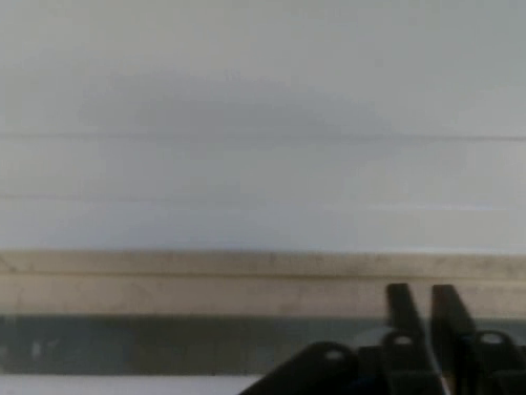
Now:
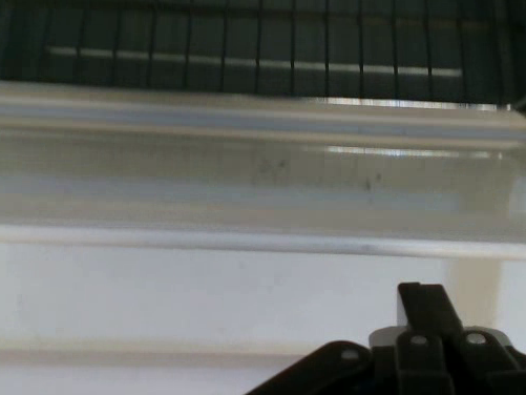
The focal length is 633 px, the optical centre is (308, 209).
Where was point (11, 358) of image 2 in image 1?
out of view
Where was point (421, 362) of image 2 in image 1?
on the gripper
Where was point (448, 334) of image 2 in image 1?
on the gripper
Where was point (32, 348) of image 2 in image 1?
out of view
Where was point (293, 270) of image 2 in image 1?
out of view
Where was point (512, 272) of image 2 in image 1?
out of view
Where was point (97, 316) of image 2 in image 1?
out of view
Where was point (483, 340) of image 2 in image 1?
on the gripper
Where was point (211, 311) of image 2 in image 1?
out of view
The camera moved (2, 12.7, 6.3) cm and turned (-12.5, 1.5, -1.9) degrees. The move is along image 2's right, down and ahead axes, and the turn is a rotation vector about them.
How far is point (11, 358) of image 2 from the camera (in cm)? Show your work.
In image 1: out of view, so can't triangulate
Estimated depth ≈ 38.7 cm
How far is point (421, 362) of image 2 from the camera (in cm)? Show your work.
In image 1: it moves with the camera, so can't triangulate
Estimated depth ≈ 12.4 cm
